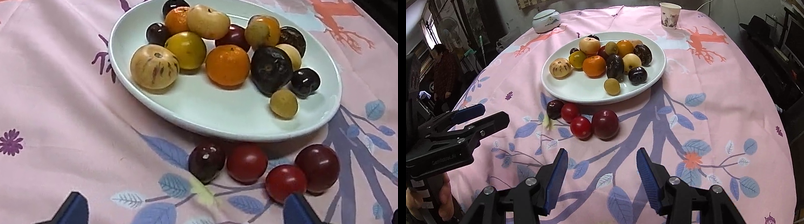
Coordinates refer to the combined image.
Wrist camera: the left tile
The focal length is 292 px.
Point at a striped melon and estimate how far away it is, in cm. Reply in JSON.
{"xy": [154, 66], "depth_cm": 25.2}
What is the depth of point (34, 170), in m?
0.208
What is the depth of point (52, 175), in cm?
20.7
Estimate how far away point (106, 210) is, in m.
0.195
